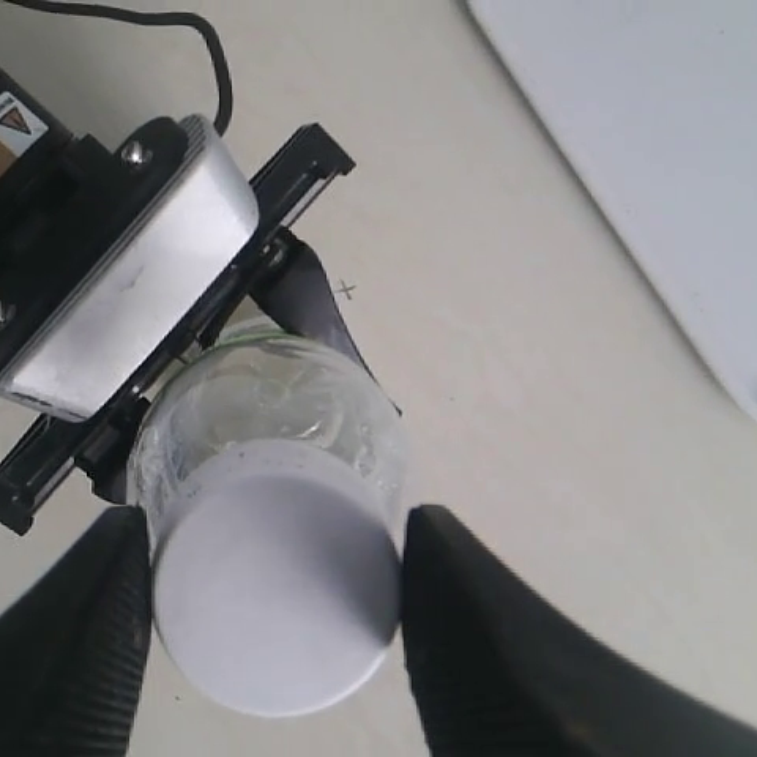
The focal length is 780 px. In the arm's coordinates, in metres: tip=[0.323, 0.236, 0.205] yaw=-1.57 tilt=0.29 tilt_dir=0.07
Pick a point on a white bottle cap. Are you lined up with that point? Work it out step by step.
White bottle cap: at (276, 650)
Going straight down, the gripper lands at: (273, 395)
Gap right in the image ≈ -0.001 m
Gap up in the image ≈ -0.005 m
Image right, in the arm's axes = (cos(yaw), sin(yaw)) = (cos(-1.57), sin(-1.57)) = (0.001, -1.000)
Image up, in the arm's axes = (-sin(yaw), cos(yaw)) = (1.000, 0.001)
Move = gap right × image right + gap up × image up = -0.001 × (0.001, -1.000) + (-0.005) × (1.000, 0.001) = (-0.005, 0.001) m
Target = tip + move = (0.323, 0.236) + (-0.005, 0.001) = (0.318, 0.237) m
Length of the move = √((-0.005)² + 0.001²) = 0.005 m
Lined up (within 0.02 m)? 0.005 < 0.02, so yes
